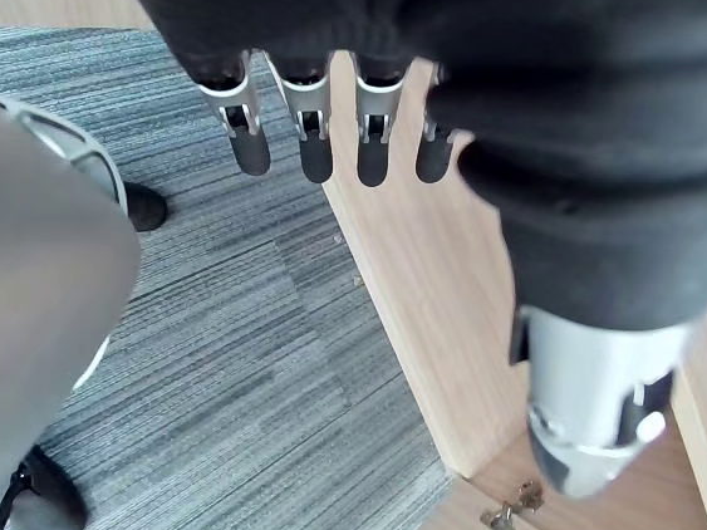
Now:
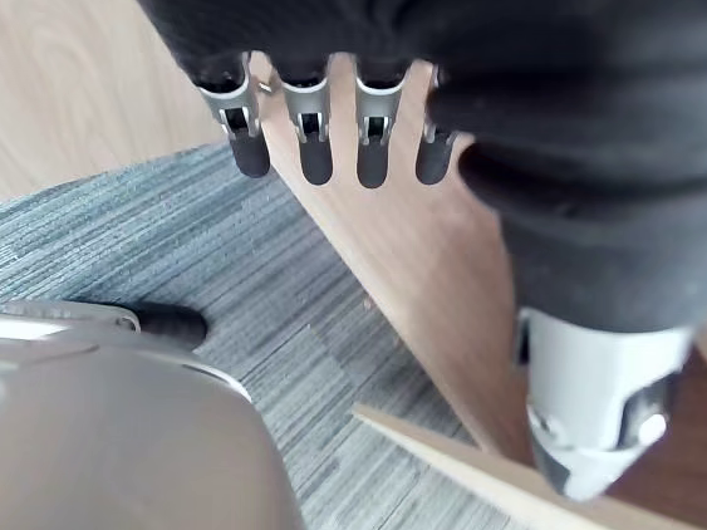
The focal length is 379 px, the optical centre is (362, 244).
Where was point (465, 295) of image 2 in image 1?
[433, 251]
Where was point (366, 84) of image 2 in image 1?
on the gripper
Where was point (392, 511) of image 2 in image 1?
[314, 433]
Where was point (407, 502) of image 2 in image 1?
[331, 429]
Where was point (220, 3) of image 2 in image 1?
on the gripper
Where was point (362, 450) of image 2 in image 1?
[299, 370]
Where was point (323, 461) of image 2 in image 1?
[259, 370]
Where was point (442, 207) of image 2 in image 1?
hidden
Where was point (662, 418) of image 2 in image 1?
on the gripper
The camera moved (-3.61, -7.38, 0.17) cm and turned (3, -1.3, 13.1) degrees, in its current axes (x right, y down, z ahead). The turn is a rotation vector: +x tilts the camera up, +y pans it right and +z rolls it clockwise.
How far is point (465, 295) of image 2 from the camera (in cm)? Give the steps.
Same point in image 1: (433, 251)
Lens distortion: small
Corrected for the turn = (433, 251) rotated by (-3, 1.3, -13.1) degrees = (444, 253)
Parallax in y = 253 − 295 = -42 px
Pixels from centre = 253 − 244 = 9 px
Depth = (focal length × move down − pixels from centre × move ahead) ÷ parallax = (379 × (-7.38) − 9 × 0.17) ÷ (-42) = (-2797.02 − 1.53) ÷ (-42) = -2798.55 ÷ (-42) = 66.6 cm
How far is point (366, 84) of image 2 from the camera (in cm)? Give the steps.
Same point in image 1: it moves with the camera, so can't triangulate
Depth ≈ 12.7 cm
